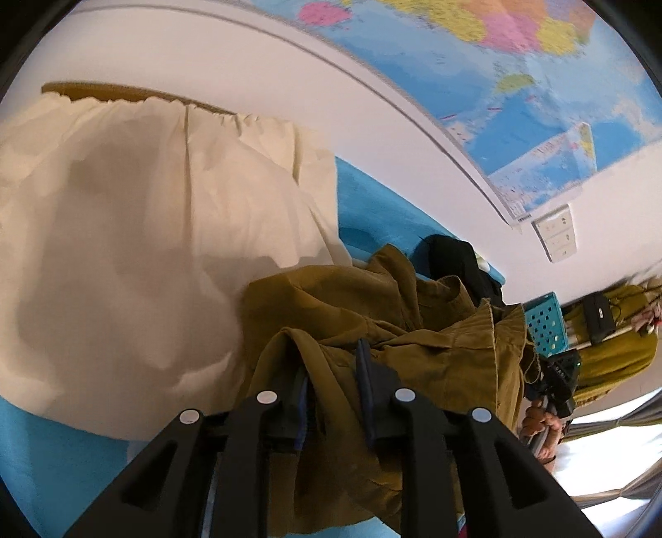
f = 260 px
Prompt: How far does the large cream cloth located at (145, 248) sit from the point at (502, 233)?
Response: 20.4 inches

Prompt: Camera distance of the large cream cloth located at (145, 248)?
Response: 4.1 inches

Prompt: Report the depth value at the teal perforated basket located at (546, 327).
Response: 27.0 inches

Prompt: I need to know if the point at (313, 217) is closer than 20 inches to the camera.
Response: Yep

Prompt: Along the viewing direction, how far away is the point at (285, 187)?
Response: 6.9 inches

